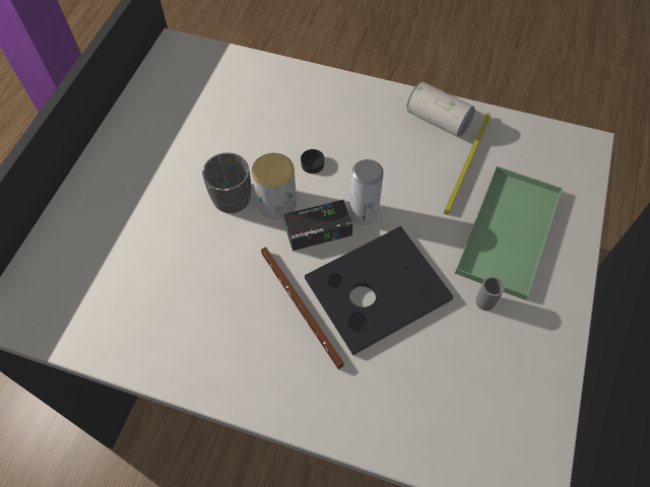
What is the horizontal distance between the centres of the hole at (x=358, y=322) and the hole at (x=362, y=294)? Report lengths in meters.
0.051 m
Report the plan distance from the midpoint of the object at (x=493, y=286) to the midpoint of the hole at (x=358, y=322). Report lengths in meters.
0.225 m
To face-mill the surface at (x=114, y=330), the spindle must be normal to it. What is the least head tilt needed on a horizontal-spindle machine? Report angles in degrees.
90°
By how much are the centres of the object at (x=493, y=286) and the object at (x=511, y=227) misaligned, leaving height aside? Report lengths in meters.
0.153 m
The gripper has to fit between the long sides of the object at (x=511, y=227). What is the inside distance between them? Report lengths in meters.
0.125 m
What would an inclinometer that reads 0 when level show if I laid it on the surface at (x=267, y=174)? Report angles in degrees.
0°
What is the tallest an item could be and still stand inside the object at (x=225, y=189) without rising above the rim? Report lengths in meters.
0.076 m
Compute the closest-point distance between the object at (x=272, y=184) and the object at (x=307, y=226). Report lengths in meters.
0.014 m
